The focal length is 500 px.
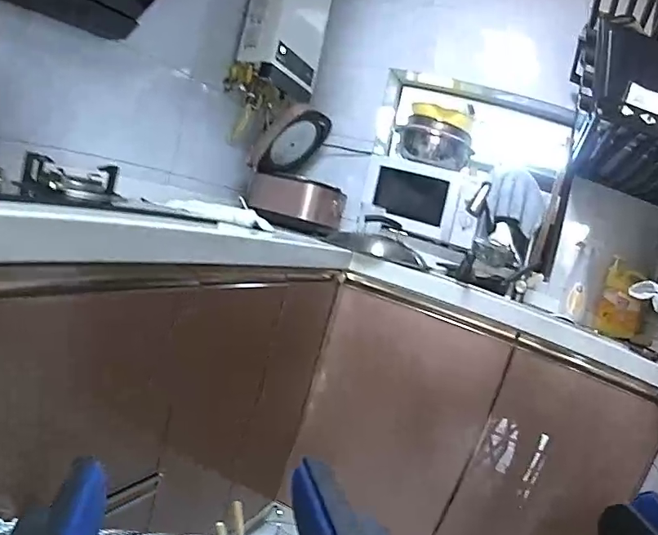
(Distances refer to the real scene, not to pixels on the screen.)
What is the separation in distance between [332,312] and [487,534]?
693 mm

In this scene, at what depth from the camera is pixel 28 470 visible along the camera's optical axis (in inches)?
17.64

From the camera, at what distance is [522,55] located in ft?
5.367

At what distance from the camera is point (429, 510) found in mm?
1148

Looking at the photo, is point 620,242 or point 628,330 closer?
point 628,330

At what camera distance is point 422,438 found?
1.166m

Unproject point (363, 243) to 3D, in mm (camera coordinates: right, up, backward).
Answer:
(91, 61, -1297)

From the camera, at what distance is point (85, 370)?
50.3cm

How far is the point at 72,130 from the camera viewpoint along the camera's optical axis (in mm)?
1029

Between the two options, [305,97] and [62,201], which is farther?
[305,97]

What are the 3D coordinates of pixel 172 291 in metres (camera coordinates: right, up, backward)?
(-0.200, -0.029, -0.622)

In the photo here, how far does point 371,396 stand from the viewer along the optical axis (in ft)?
3.981

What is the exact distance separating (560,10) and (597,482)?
1.562 m

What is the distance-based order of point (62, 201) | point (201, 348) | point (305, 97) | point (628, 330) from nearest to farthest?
point (62, 201)
point (201, 348)
point (628, 330)
point (305, 97)

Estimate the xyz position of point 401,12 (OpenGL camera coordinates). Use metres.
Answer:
(0.332, 0.985, -1.772)

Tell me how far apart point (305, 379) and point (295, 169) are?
88.6 centimetres

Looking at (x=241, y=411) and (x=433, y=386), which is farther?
(x=433, y=386)

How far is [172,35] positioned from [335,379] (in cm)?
103.0

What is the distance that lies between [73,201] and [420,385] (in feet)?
2.924

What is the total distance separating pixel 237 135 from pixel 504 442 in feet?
4.095

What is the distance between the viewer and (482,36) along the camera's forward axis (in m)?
1.680

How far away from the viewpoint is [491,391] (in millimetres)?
1115

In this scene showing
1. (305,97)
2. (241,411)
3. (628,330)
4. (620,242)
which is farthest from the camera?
(305,97)
